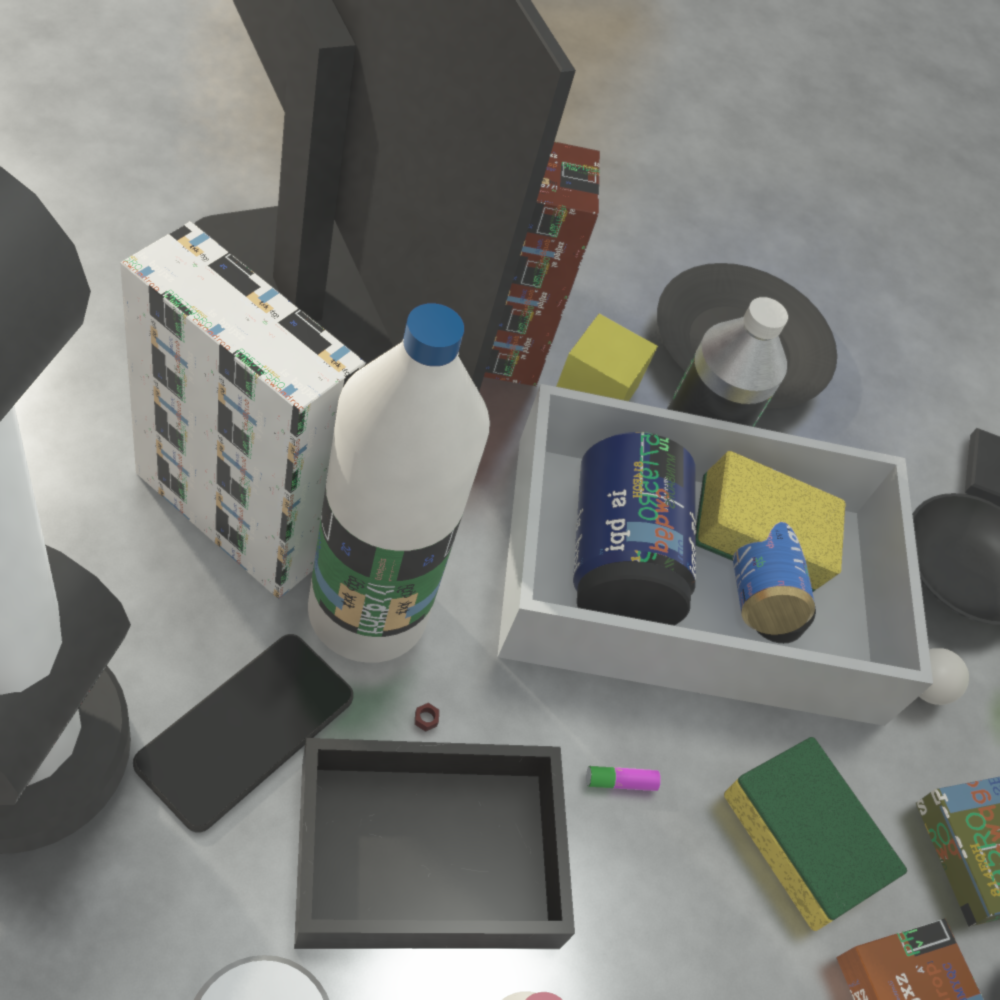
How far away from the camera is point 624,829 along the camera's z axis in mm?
837

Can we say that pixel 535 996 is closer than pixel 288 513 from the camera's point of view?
Yes

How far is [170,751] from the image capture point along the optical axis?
795 mm

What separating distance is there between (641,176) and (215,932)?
816 mm

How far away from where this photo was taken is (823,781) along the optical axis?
85.0 centimetres

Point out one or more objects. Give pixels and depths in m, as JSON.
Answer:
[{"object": "bottle", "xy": [396, 490], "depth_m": 0.688}, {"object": "ball", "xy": [946, 677], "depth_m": 0.912}]

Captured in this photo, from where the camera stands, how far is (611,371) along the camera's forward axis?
0.990m

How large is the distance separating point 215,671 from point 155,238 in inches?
16.16

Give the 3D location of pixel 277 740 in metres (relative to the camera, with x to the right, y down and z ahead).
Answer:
(-0.148, 0.160, 0.814)

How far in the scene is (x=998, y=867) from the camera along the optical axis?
84.5 centimetres

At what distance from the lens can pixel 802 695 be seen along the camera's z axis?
0.896 metres

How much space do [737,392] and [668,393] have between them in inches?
5.39

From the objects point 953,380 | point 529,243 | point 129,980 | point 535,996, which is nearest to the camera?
point 535,996

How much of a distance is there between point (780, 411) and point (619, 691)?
0.329m

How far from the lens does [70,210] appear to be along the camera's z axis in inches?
41.10

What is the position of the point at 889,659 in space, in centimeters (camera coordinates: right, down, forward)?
(29.3, 12.0, 91.9)

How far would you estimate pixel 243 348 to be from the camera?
2.343 ft

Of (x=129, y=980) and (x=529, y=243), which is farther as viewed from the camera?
(x=529, y=243)
